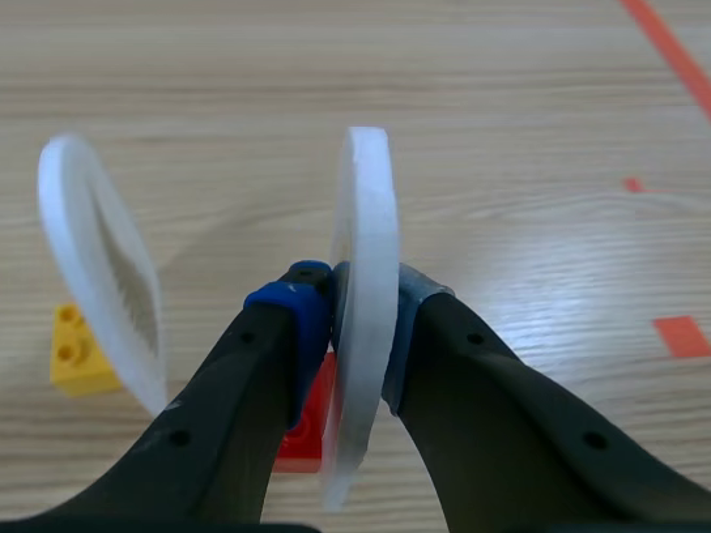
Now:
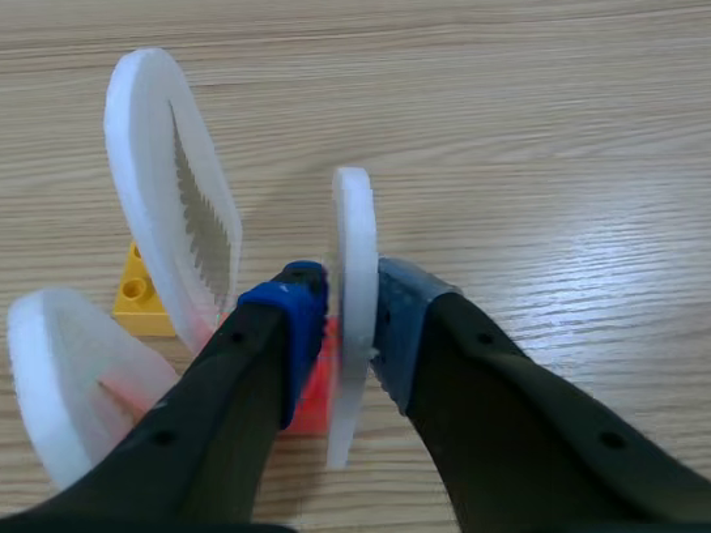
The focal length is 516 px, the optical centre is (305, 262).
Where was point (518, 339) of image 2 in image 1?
hidden
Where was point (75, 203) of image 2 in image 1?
[9, 250]
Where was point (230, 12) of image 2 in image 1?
[173, 67]
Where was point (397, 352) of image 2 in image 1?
moved
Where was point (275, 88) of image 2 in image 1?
[211, 143]
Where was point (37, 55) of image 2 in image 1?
out of view
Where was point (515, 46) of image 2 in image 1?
[434, 112]
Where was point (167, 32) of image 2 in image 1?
[111, 83]
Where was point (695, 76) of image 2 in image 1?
[588, 148]
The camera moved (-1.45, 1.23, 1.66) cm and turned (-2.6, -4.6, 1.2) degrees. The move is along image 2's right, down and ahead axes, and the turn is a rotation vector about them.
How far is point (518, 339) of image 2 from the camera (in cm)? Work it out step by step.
Match in image 1: hidden, so can't triangulate
Estimated depth ≈ 18.4 cm
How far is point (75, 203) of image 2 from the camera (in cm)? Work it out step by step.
Match in image 1: (9, 250)
Lens distortion: small
With the camera's turn undone = (9, 250) rotated by (2.6, 4.6, -1.2) degrees = (61, 233)
Shift in y = 233 - 203 = 30 px
Pixels from centre = 233 - 262 = -29 px
Depth = (focal length * move down - pixels from centre * move ahead) / shift = (516 * 1.23 - (-29) * 1.66) / 30 = (634.68 - (-48.14)) / 30 = 682.82 / 30 = 22.8 cm
